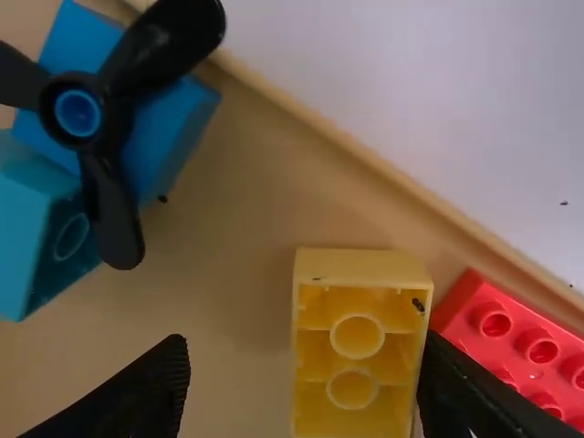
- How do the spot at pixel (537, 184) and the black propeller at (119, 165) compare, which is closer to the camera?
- the black propeller at (119, 165)
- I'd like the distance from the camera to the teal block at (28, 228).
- 7.3 centimeters
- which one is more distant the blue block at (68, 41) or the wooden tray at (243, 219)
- the wooden tray
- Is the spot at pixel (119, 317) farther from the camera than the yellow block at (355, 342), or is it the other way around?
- the spot at pixel (119, 317)
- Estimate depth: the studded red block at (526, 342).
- 10.0 centimeters
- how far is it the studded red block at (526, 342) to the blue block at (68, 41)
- 13.5 centimeters
